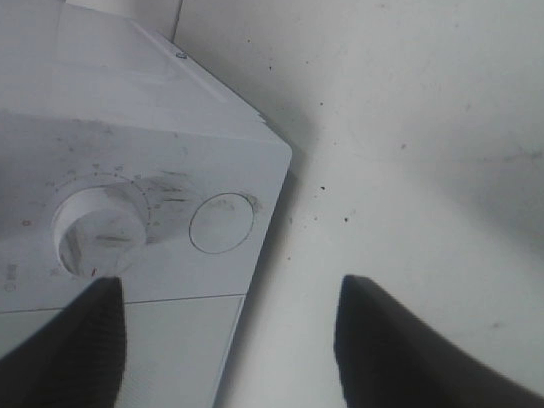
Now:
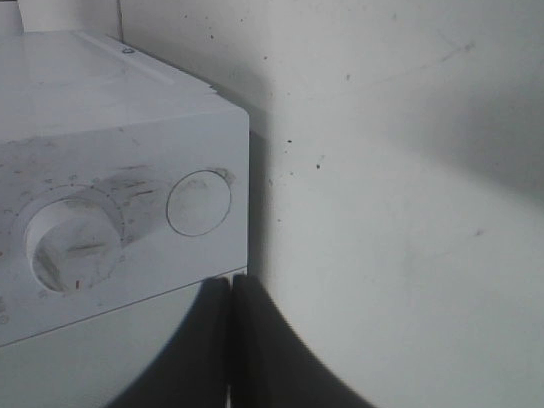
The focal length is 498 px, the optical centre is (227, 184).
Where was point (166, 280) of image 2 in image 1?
[170, 288]
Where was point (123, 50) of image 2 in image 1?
[176, 54]
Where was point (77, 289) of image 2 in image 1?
[91, 277]
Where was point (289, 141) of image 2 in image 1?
[322, 188]
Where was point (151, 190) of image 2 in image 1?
[183, 199]
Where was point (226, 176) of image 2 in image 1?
[254, 204]
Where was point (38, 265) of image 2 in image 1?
[64, 244]
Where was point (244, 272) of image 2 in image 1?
[242, 299]
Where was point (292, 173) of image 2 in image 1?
[317, 218]
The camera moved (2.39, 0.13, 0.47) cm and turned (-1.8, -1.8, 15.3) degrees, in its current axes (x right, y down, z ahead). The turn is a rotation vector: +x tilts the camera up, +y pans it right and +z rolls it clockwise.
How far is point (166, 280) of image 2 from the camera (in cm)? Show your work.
Match in image 1: (170, 288)
Lens distortion: small
With the camera's turn undone = (170, 288) rotated by (1.8, 1.8, -15.3) degrees = (213, 281)
Shift in x = 213 - 166 = 47 px
Pixels from centre = 213 - 227 = -14 px
Depth = (focal length · move right - pixels from centre · move ahead) / shift = (498 · 2.39 - (-14) · 0.47) / 47 = (1190.22 - (-6.58)) / 47 = 1196.8 / 47 = 25.5 cm
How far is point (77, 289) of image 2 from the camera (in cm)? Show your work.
Match in image 1: (91, 277)
Lens distortion: small
With the camera's turn undone = (91, 277) rotated by (1.8, 1.8, -15.3) degrees = (135, 290)
Shift in x = 135 - 77 = 58 px
Pixels from centre = 135 - 227 = -92 px
Depth = (focal length · move right - pixels from centre · move ahead) / shift = (498 · 2.39 - (-92) · 0.47) / 58 = (1190.22 - (-43.24)) / 58 = 1233.46 / 58 = 21.3 cm
